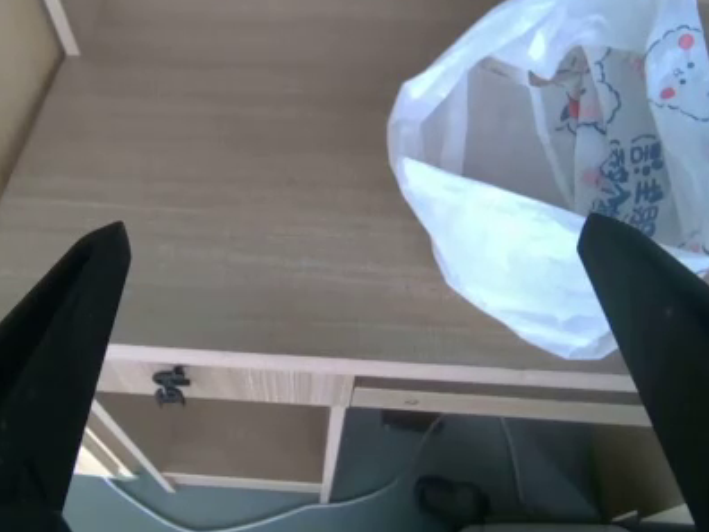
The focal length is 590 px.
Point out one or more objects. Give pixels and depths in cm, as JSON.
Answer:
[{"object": "bag", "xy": [566, 163], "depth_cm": 56.7}]

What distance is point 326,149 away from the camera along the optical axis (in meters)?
0.56

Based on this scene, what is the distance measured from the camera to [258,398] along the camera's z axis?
0.57 meters

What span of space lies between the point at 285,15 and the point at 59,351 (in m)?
0.65

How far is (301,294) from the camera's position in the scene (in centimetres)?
46.9

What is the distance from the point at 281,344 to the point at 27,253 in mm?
227

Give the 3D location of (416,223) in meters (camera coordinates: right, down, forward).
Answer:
(0.053, -0.037, 0.520)

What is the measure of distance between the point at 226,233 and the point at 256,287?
0.06 meters

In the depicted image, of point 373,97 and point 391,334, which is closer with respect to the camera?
point 391,334

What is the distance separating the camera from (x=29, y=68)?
0.55 meters

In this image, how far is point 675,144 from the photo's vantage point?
1.622 feet

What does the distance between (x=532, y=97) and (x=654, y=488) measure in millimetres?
688

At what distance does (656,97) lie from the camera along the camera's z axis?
509 millimetres

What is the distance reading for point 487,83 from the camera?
58.8 cm

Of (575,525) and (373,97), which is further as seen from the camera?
(575,525)

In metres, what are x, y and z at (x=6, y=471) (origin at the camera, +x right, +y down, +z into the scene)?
(-0.049, 0.029, 0.078)

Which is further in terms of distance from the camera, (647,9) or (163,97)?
(163,97)

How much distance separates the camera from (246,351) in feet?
1.43
